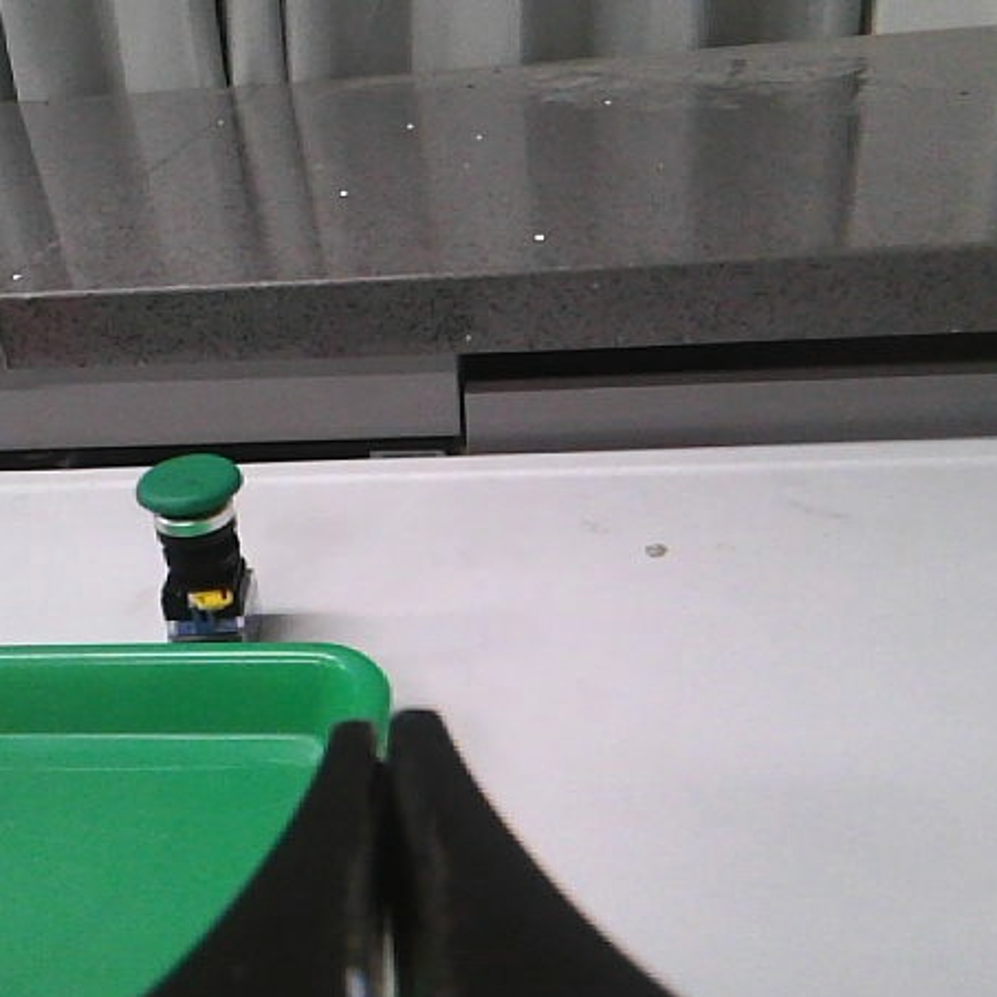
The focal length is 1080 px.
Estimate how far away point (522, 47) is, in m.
1.01
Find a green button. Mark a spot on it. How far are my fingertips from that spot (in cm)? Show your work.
Where the fingertips would meet: at (403, 800), depth ≈ 11.7 cm
Green button: at (190, 485), depth ≈ 38.6 cm
Forward = object depth − fingertip depth = 38.6 − 11.7 = 26.9 cm
Right of the fingertips ≈ -6.9 cm
Down from the fingertips ≈ -3.8 cm
Total distance = √(forward² + right² + down²) = √(26.9² + (-6.9)² + (-3.8)²) = 28.0 cm
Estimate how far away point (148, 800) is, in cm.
36.2
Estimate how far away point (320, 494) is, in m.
0.53
